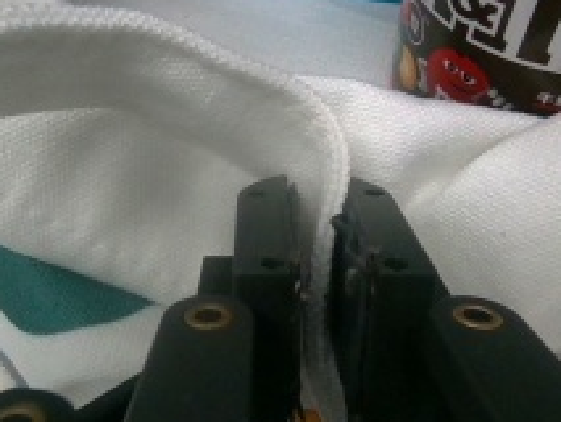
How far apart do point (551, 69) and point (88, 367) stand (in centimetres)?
9.9

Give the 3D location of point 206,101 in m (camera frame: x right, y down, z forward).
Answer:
(-0.012, -0.017, 0.088)

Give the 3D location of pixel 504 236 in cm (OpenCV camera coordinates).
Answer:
(3.5, 0.4, 9.2)

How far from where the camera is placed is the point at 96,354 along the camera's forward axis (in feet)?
0.345

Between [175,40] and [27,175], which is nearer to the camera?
[175,40]

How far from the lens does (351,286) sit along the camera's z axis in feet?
0.258

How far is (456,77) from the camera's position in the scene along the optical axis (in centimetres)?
11.8

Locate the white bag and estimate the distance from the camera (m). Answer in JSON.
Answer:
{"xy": [22, 138], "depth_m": 0.092}

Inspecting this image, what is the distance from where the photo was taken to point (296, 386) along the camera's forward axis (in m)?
0.076

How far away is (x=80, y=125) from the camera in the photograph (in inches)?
3.65

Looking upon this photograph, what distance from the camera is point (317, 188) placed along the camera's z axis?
9.3 cm

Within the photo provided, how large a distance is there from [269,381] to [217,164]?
4.1cm

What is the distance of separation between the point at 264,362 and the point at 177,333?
15mm

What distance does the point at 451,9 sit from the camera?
0.108 metres

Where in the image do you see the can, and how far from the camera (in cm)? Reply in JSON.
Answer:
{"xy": [549, 6], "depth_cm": 9.4}

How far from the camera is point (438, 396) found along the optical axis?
6.8 cm

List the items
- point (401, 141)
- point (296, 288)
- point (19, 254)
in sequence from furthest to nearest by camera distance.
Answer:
point (19, 254)
point (401, 141)
point (296, 288)

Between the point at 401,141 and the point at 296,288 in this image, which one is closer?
the point at 296,288

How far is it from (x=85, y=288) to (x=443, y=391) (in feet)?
0.243
